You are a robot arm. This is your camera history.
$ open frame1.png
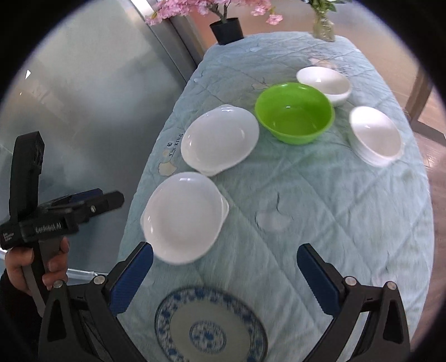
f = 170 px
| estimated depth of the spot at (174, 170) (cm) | 31.9 |
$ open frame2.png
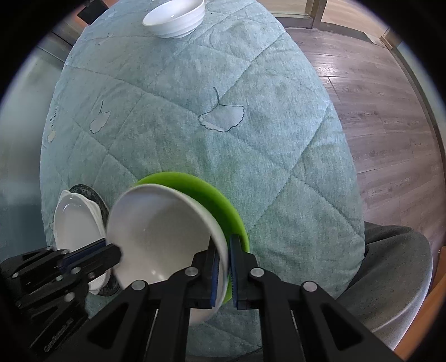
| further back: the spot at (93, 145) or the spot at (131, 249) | spot at (93, 145) |
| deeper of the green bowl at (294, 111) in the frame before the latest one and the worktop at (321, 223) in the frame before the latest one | green bowl |
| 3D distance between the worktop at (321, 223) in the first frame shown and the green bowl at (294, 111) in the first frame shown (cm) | 19.6 |
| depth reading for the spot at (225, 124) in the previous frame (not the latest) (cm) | 32.0 |
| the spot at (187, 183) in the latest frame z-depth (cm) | 13.5 |
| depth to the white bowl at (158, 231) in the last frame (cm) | 14.6 |
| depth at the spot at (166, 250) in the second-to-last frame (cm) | 25.1 |
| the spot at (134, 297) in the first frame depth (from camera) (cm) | 24.7 |
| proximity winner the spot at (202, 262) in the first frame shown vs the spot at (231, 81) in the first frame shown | spot at (202, 262) in the first frame shown |
